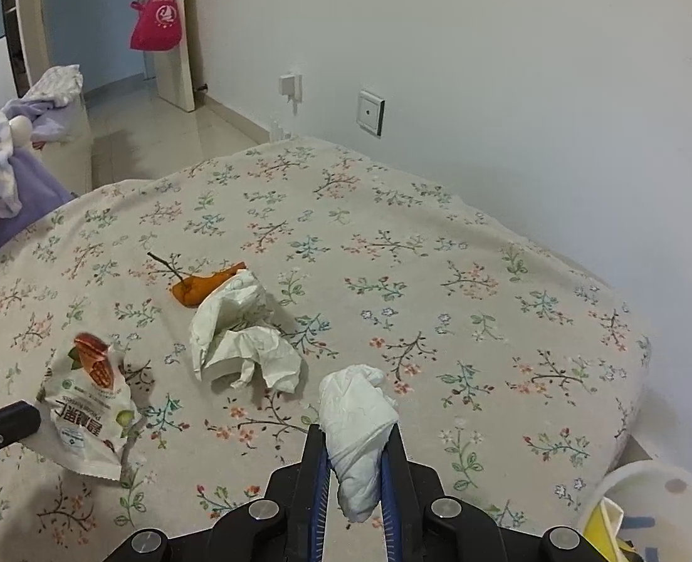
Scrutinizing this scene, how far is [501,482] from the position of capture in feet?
0.66

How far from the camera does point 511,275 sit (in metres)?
0.35

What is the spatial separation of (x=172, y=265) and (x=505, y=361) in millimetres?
317

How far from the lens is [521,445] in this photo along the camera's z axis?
221 millimetres

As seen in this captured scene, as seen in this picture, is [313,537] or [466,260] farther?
[466,260]

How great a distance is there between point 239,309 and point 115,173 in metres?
1.50

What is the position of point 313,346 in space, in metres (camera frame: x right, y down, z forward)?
(-0.025, 0.049, 0.287)

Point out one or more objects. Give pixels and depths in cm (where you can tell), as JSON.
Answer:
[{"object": "socket", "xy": [371, 113], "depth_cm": 79.5}, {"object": "pink bag", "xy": [157, 15]}, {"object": "stem", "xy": [166, 263], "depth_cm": 36.0}, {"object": "white bin", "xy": [665, 541]}, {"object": "crumpled white paper", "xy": [241, 339], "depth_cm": 24.8}]

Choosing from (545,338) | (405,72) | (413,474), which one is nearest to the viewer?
(413,474)

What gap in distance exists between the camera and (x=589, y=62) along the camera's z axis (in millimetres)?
371

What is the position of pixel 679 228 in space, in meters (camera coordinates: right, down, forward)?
(0.406, -0.084, 0.342)

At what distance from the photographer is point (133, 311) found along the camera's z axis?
1.009 feet

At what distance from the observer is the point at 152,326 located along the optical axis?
29.4cm

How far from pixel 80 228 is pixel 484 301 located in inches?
18.17

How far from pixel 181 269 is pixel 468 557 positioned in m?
0.36

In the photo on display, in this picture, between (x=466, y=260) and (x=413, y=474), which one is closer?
(x=413, y=474)

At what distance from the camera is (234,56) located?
4.611ft

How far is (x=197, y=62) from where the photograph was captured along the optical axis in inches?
72.94
